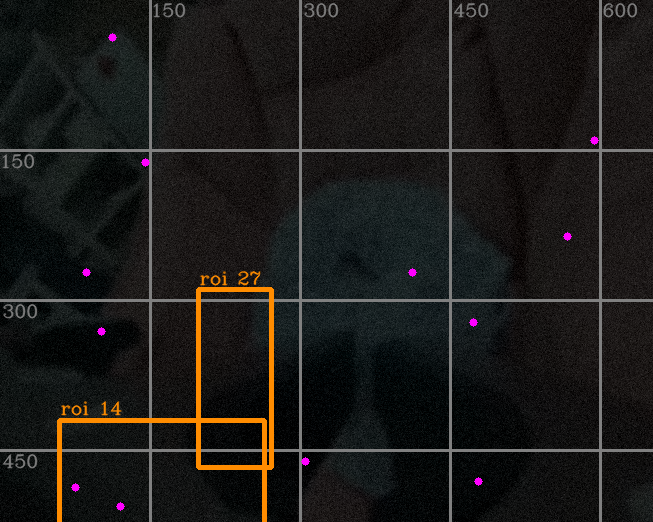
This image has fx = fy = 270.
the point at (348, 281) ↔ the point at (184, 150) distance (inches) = 12.2
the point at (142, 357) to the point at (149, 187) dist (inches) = 9.6
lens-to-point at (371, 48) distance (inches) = 9.8
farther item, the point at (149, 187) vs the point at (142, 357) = point at (149, 187)
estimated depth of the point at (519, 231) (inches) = 8.3
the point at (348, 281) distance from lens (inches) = 12.9
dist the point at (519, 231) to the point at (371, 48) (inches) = 10.7
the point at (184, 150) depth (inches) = 14.3
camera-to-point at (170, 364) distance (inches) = 12.6
